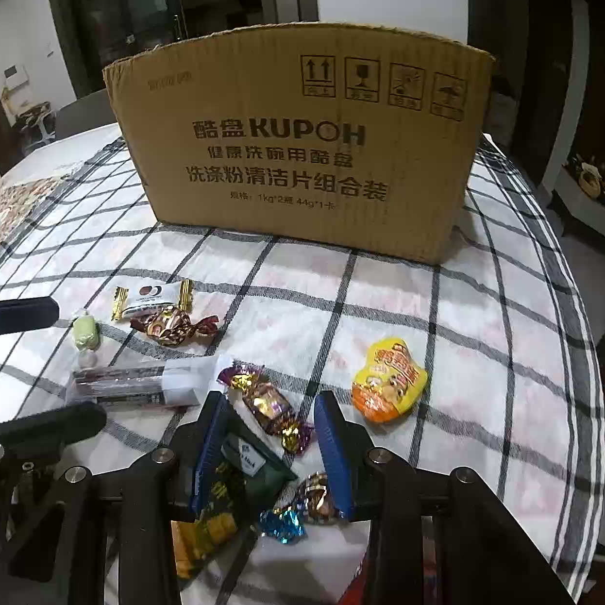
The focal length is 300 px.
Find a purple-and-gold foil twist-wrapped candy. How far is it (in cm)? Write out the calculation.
Position in the image: (275, 414)
Edge pixels: (255, 417), (281, 394)
Apparent size = √((281 − 255)² + (417 − 394)²) = 35 px
Physical size ≈ 1.6 cm
Distance from the camera = focal length × physical size / apparent size = 300 × 1.6 / 35 = 13.7 cm
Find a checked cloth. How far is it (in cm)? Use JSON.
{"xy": [496, 325], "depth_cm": 15.6}
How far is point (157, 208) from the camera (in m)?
0.228
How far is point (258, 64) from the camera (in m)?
0.111
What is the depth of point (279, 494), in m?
0.120
